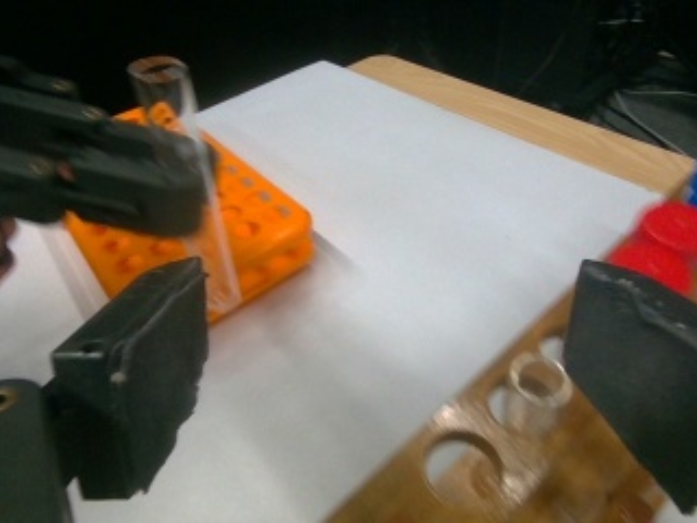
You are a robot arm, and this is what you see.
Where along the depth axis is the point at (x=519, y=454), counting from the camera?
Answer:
14.2 centimeters
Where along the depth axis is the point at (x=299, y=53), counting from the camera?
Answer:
129.7 centimeters
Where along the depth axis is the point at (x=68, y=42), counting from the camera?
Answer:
76.3 centimeters
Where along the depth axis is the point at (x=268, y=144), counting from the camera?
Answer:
45.4 centimeters
